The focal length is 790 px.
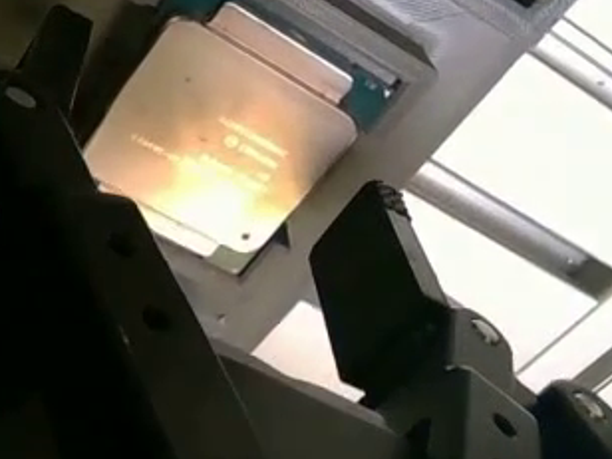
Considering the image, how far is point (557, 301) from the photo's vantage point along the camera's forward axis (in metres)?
0.212

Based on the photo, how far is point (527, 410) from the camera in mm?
118

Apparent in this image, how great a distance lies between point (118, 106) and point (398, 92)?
0.052 metres

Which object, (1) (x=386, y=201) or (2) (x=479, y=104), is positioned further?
(2) (x=479, y=104)

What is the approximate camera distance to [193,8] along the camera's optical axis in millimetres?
132

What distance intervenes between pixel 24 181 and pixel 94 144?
0.179 ft

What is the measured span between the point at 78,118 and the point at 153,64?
23 mm

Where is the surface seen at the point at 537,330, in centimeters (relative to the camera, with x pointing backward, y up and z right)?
(-21.8, -2.6, 5.9)

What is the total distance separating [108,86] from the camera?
145 millimetres

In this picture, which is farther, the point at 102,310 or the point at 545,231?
the point at 545,231

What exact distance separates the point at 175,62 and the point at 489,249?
9.8cm

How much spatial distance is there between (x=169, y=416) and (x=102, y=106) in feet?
0.292

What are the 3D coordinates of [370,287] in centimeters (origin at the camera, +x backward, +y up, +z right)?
(-14.1, -1.0, 1.1)

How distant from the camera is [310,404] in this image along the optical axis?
9.2 cm

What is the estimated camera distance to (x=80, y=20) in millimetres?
137

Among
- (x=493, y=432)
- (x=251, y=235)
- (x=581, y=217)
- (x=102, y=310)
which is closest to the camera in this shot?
(x=102, y=310)

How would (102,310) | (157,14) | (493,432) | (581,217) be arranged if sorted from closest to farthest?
(102,310), (493,432), (157,14), (581,217)

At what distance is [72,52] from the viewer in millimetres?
127

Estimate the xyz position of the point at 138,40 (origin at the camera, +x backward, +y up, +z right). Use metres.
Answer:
(-0.142, 0.035, -0.031)

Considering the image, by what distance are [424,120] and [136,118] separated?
0.196 feet

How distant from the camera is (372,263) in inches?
5.64

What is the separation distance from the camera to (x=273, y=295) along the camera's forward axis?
186mm

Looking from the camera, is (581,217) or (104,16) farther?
(581,217)
